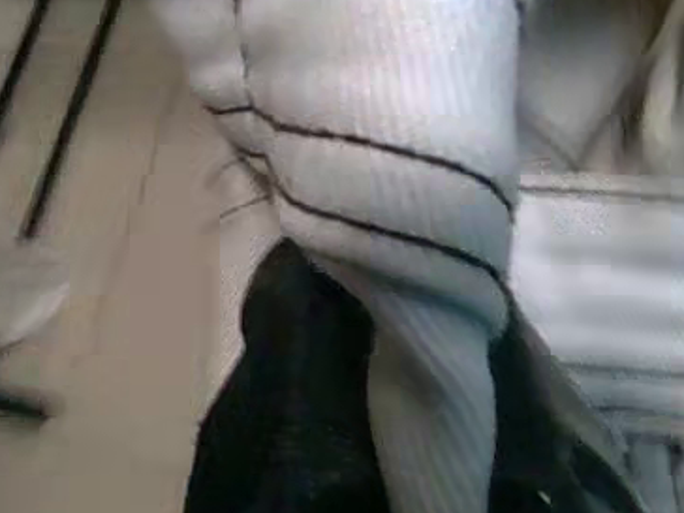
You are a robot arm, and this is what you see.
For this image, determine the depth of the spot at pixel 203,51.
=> About 7.9 cm
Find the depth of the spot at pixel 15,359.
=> About 92.2 cm
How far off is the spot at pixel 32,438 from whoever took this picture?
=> About 89.0 cm
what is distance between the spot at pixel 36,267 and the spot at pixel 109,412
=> About 19.0 cm
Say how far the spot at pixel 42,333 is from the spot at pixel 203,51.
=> About 92.3 cm
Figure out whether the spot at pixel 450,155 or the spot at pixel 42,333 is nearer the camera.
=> The spot at pixel 450,155
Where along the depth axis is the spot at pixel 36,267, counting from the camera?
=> About 88.7 cm
